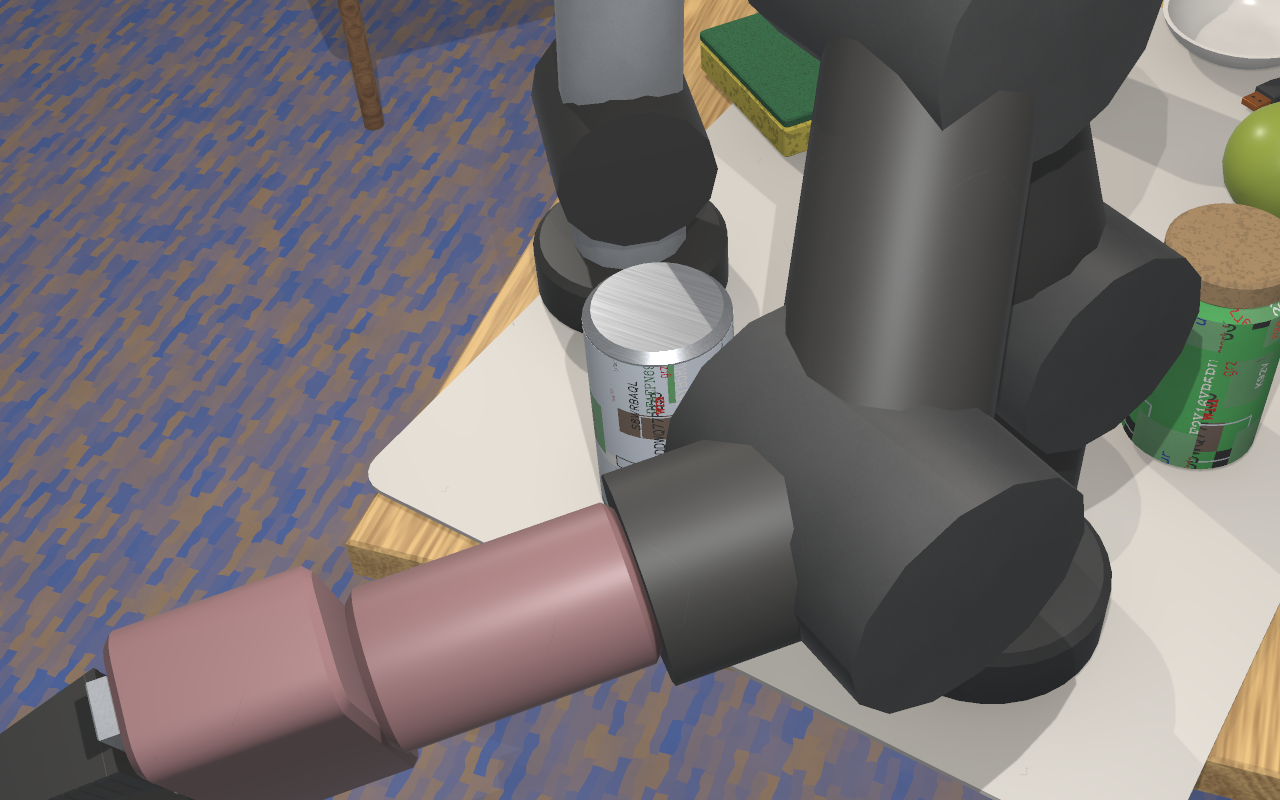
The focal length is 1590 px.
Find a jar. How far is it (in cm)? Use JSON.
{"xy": [1220, 343], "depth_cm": 69.9}
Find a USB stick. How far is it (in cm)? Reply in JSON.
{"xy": [1263, 95], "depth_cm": 96.1}
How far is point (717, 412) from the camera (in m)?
0.446
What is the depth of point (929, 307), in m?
0.425
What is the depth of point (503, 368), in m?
0.842
